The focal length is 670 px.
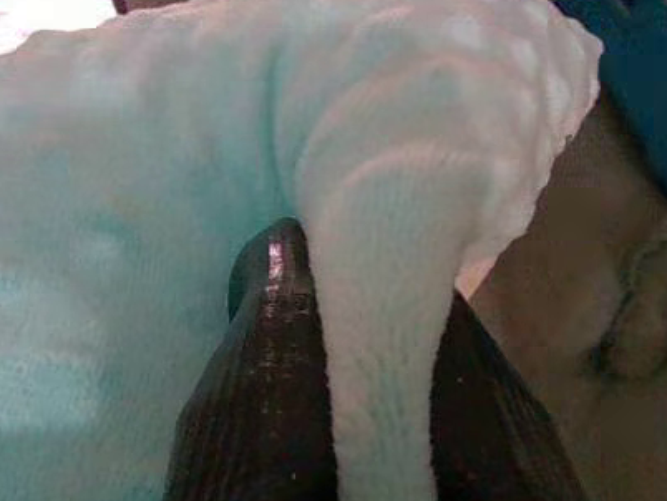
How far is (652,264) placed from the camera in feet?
1.98

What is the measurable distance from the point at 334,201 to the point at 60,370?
4.4 cm

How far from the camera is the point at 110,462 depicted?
0.08 meters

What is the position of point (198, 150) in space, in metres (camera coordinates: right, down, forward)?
(-0.023, -0.017, 0.113)

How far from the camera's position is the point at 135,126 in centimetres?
11.7

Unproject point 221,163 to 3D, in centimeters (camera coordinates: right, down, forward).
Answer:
(-1.9, -1.5, 11.2)

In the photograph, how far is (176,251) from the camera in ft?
0.34

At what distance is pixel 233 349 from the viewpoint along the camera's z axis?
6.6cm

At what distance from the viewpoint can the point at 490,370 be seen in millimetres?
65

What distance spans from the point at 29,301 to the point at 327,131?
0.157 feet

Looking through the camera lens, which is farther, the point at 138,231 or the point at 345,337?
the point at 138,231

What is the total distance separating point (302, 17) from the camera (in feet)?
0.39

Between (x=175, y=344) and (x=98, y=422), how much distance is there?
1.5 centimetres

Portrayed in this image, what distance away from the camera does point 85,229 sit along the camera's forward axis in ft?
0.34

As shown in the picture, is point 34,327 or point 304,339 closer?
point 304,339

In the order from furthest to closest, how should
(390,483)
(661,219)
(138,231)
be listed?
1. (661,219)
2. (138,231)
3. (390,483)

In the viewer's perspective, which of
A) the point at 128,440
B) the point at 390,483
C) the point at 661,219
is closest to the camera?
the point at 390,483

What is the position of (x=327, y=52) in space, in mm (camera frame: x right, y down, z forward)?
(-1, -32, 109)

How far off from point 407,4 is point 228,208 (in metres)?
0.05

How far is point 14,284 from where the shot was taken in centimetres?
9.4

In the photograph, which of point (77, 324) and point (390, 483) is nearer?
point (390, 483)

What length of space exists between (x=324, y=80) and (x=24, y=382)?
0.201ft
